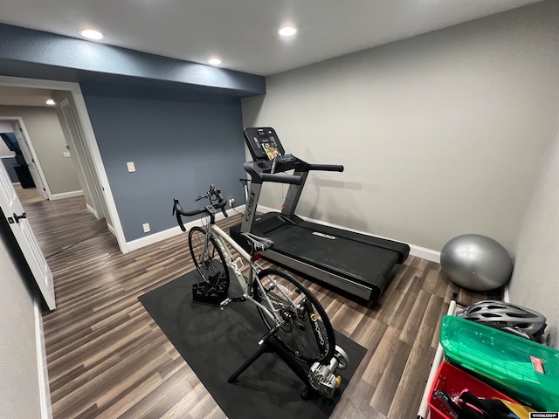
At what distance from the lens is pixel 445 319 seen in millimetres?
1193

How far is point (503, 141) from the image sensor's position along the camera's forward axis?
2059mm

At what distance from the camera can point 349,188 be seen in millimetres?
3178

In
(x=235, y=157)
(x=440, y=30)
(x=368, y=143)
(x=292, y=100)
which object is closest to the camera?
(x=440, y=30)

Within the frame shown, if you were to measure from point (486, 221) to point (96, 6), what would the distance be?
149 inches

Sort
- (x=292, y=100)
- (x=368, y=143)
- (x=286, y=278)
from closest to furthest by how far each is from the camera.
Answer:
(x=286, y=278) → (x=368, y=143) → (x=292, y=100)

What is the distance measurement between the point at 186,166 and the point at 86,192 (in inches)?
119

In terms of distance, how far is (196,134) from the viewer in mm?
3699

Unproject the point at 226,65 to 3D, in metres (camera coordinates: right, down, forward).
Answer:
(-0.71, -1.93, 2.99)

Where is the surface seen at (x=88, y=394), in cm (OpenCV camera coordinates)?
(-122, 118, 142)

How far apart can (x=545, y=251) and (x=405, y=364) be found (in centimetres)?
114

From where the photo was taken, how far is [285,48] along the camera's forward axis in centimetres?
247

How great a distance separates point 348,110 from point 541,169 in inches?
76.2

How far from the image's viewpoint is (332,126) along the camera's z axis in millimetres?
3127

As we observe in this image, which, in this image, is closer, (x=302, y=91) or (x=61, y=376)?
(x=61, y=376)

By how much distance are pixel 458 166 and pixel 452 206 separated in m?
0.43

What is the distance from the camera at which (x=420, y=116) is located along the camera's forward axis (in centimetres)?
243

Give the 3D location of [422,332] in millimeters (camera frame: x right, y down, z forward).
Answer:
(1119, 961, 1747)

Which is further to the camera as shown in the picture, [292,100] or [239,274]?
[292,100]

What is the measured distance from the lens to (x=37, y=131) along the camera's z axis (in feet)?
18.8

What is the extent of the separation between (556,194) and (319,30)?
2223 mm

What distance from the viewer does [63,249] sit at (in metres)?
3.40
